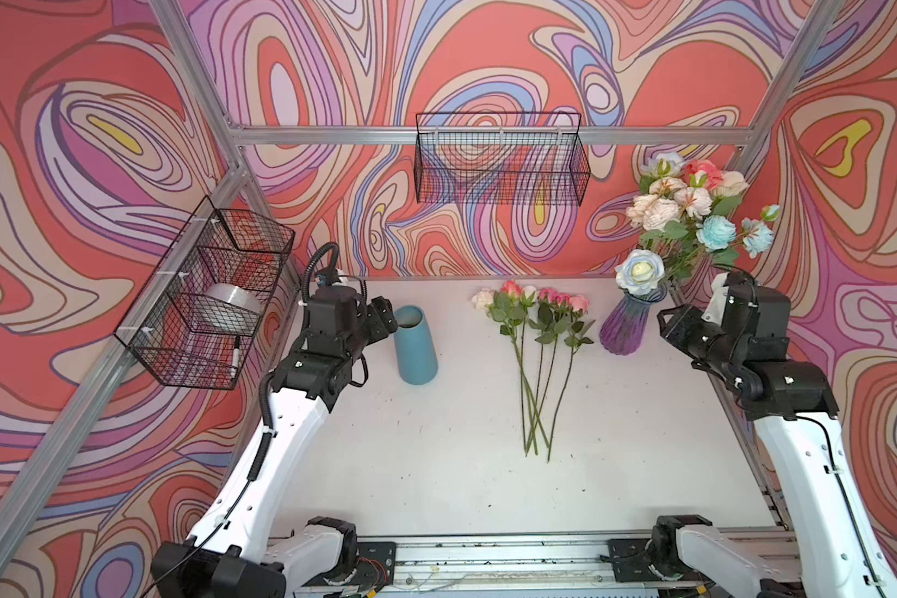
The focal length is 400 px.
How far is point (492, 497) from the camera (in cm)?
84.4
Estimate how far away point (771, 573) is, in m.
0.49
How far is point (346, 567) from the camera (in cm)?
66.7
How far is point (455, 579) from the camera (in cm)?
73.6
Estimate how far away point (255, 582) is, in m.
0.39
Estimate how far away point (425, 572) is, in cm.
74.3
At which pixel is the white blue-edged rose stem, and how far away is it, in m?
(642, 271), 0.722 m
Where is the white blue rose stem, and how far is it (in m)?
(667, 165), 0.825 m
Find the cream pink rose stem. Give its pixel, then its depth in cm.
(732, 183), 82.7 cm
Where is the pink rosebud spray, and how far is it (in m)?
(702, 172), 0.773 m
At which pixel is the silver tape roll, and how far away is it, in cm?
(228, 305), 70.4 cm
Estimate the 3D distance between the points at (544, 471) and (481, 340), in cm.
39.4
